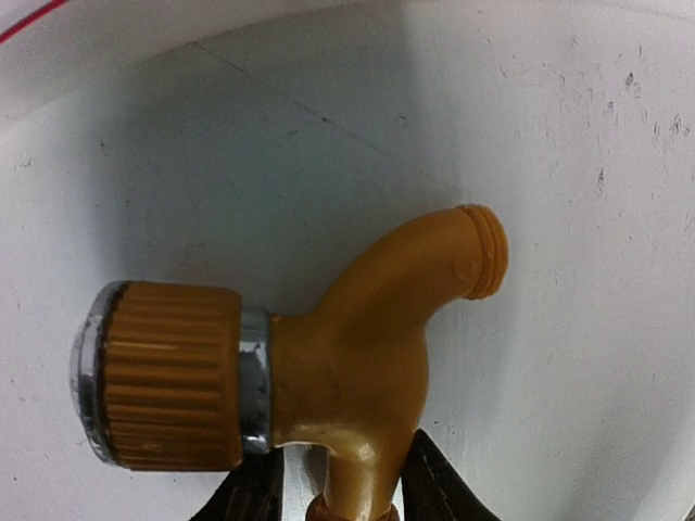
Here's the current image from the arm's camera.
The z-distance from the camera to the surface at (348, 368) is 68 millimetres.
Taking depth into account, the surface at (348, 368) and the surface at (355, 492) are 36 millimetres apart.
Between the surface at (475, 444) and the surface at (174, 26), the greater distance from the camera belongs to the surface at (475, 444).
The surface at (248, 15) sits 73 millimetres from the camera.
Relative to the camera, the surface at (428, 217) sits at a depth of 74 millimetres.
The surface at (355, 492) sits 77 millimetres from the camera.
